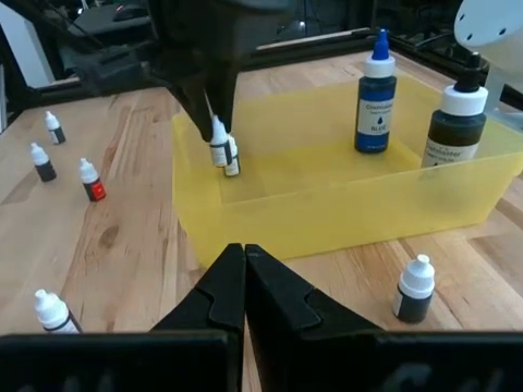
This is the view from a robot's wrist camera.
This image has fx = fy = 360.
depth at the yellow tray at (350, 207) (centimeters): 25
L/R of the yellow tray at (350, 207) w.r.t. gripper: right
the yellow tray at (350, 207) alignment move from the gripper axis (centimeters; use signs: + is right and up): 9, -4
